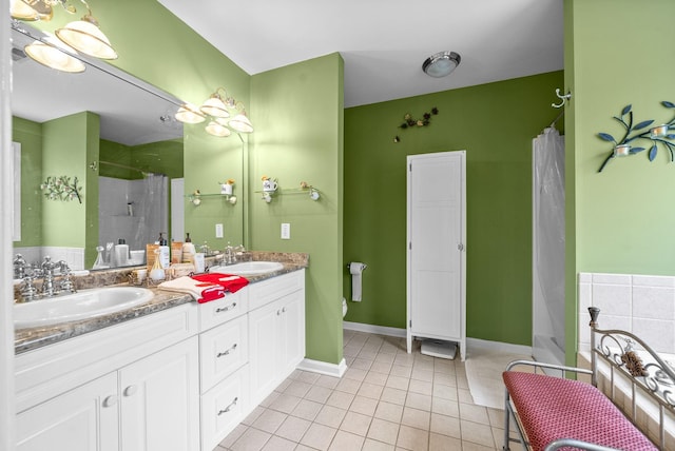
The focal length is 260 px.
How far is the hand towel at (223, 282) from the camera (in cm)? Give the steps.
Opposite edges: (191, 277), (249, 283)
Actual span ≈ 32.2 cm
Apparent span = sqrt((249 - 191)^2 + (283 - 277)^2) = 58 px
Depth = focal length * actual span / apparent span = 260 * 32.2 / 58 = 144.3 cm
